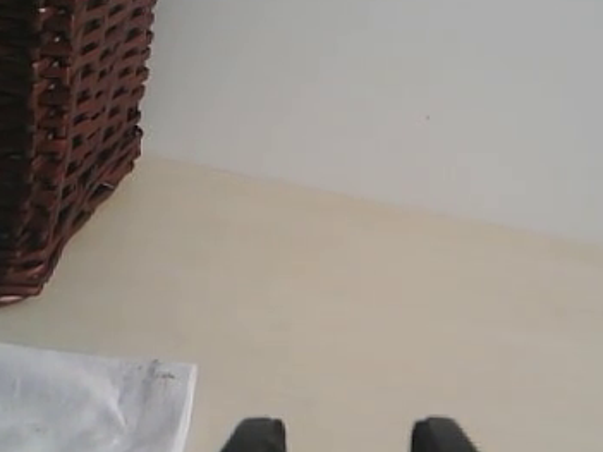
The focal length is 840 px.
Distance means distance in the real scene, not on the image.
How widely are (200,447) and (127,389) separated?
5.3cm

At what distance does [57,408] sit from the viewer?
40.2 centimetres

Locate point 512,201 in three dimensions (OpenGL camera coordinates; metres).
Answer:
(0.170, 0.019, -0.673)

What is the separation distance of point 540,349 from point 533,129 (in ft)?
0.629

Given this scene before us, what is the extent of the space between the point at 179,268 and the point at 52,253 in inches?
3.24

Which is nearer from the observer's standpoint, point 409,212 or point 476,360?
point 476,360

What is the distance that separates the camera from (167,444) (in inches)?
15.52

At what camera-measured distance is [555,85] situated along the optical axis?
0.624m

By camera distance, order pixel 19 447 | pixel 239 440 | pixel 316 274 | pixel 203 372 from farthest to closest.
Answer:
pixel 316 274 → pixel 203 372 → pixel 19 447 → pixel 239 440

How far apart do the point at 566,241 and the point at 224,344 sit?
33.9 centimetres

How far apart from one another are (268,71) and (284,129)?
48mm

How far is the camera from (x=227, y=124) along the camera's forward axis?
0.662 m

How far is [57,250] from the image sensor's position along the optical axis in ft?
1.634

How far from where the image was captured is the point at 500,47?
614mm

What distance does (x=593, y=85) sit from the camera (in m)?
0.621

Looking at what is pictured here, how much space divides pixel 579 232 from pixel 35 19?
460 millimetres

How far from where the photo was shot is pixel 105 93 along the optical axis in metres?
0.513

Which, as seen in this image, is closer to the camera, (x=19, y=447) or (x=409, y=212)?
(x=19, y=447)

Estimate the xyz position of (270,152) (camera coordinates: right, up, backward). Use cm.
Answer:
(-2.4, 5.8, -67.0)

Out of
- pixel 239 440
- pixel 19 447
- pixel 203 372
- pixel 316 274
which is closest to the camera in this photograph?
pixel 239 440

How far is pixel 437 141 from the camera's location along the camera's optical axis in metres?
0.654

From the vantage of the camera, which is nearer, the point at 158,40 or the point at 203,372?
the point at 203,372

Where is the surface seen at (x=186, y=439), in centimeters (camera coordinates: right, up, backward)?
(-5.4, -10.0, -40.0)
